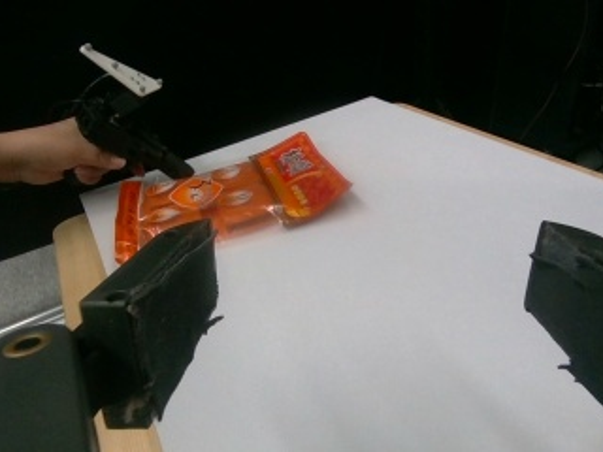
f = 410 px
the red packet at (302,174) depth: 51.6 cm.
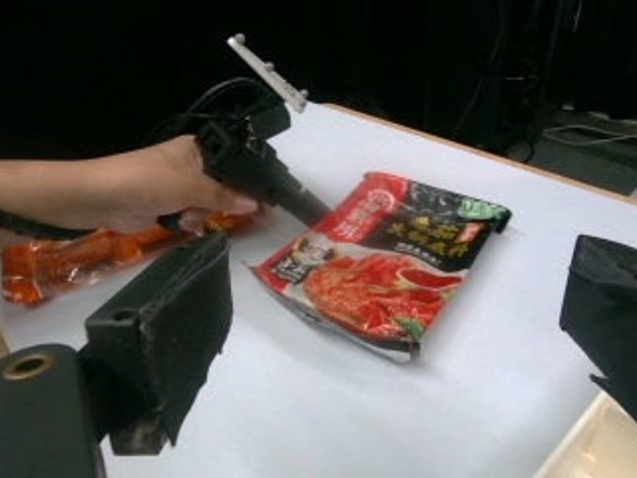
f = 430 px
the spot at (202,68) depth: 132.2 cm.
